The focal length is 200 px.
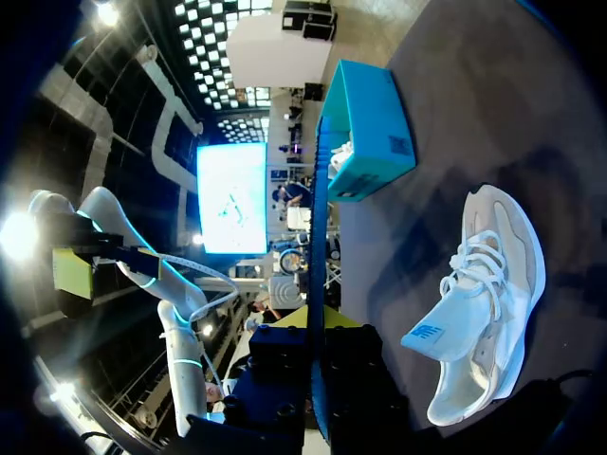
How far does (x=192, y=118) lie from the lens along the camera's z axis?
4.99 metres

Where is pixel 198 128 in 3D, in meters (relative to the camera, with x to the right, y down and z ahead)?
(-4.184, -3.710, 5.456)

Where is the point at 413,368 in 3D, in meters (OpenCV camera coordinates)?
(0.217, 0.302, 0.331)

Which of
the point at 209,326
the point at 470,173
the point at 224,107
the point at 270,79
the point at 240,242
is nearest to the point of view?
the point at 470,173

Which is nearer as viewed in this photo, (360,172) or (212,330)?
(360,172)

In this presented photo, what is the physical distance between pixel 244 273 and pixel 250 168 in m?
5.19

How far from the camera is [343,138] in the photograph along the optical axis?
0.73m

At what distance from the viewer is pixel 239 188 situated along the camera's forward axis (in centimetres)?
160.0

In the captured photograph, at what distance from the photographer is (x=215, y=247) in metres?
1.77

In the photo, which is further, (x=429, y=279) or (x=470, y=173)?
(x=429, y=279)

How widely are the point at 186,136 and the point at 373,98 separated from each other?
6.95 meters

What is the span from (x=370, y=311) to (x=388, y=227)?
0.935 feet

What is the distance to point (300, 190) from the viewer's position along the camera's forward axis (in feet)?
12.75

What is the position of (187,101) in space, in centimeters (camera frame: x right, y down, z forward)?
(-433.6, -439.6, 454.0)

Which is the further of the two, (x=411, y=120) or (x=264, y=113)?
(x=264, y=113)

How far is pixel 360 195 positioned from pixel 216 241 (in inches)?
62.70

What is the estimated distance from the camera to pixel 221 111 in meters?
5.57

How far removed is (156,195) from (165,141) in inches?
64.36

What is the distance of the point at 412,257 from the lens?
39.1cm

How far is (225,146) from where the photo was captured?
142.8 centimetres

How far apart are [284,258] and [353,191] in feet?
9.22

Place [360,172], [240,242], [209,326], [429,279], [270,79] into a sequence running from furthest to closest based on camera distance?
1. [209,326]
2. [270,79]
3. [240,242]
4. [360,172]
5. [429,279]

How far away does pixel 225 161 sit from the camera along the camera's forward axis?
58.34 inches
